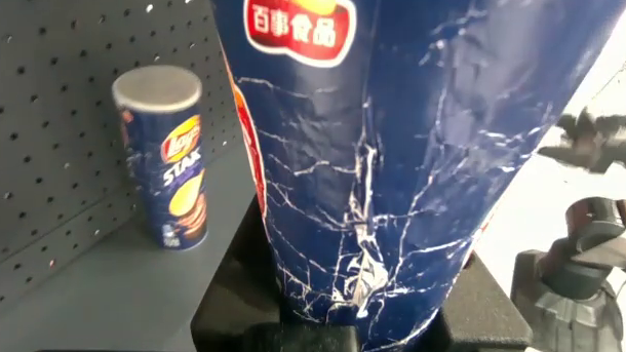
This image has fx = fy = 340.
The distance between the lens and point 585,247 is 42.9 centimetres.
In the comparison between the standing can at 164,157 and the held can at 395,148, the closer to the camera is the held can.
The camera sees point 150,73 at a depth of 29.6 centimetres.
